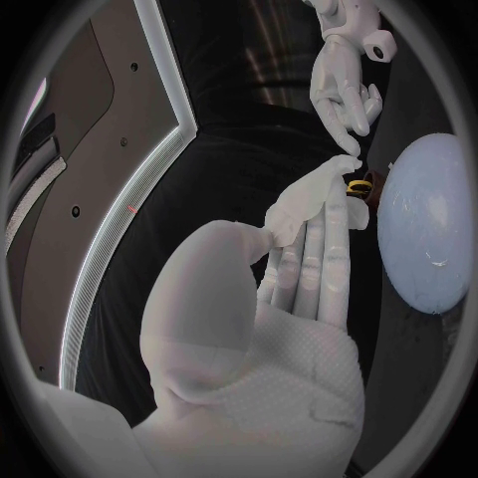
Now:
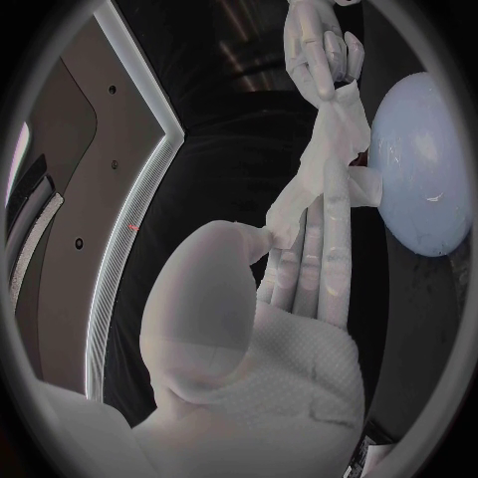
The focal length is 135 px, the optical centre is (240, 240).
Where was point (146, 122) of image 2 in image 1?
[162, 108]
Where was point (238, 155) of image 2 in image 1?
[247, 164]
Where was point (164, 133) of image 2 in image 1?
[178, 124]
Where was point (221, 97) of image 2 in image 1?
[239, 102]
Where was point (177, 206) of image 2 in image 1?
[179, 199]
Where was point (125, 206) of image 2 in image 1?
[128, 186]
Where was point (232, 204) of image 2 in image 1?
[234, 211]
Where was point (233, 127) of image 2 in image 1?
[246, 135]
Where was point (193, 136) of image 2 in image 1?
[206, 134]
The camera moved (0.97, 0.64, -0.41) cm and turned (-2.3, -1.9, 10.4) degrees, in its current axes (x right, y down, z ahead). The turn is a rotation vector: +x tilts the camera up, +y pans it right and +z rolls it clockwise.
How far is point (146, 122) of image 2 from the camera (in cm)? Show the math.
In image 1: (162, 108)
Lens distortion: too large to triangulate
Estimated depth ≈ 98.1 cm
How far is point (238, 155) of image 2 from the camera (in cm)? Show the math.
In image 1: (247, 164)
Lens distortion: too large to triangulate
Estimated depth ≈ 99.4 cm
